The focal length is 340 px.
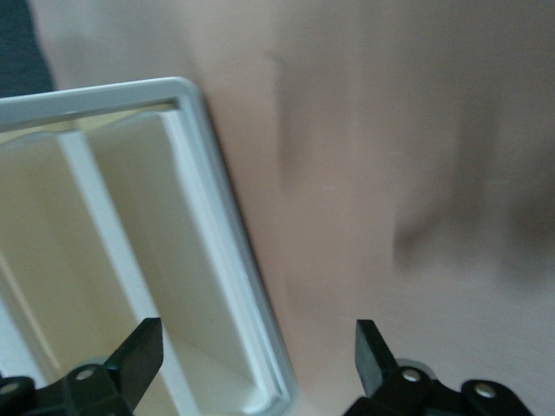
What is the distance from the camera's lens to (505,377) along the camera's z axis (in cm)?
14.9

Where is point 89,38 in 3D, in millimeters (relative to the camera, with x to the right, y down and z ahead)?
(-206, -187, 360)

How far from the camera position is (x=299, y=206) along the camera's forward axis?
0.210m

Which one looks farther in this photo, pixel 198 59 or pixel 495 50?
pixel 198 59

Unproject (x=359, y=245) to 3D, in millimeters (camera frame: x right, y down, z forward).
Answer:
(44, 19, 186)

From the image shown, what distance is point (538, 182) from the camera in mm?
116

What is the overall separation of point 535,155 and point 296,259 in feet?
0.492

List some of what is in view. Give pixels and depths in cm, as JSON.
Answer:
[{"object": "drawer fronts", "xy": [131, 261], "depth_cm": 22.1}]

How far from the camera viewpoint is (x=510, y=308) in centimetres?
13.8

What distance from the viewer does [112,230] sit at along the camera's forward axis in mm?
214

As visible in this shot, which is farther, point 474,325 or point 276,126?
point 276,126

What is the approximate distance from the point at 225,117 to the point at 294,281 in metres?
0.125

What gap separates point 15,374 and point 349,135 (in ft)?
0.835

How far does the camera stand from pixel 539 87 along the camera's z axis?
10.7 centimetres

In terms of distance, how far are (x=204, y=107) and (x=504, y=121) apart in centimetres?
19.3

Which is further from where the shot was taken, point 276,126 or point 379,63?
point 276,126

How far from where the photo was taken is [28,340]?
22.5 centimetres

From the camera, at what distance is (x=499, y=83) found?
114 millimetres
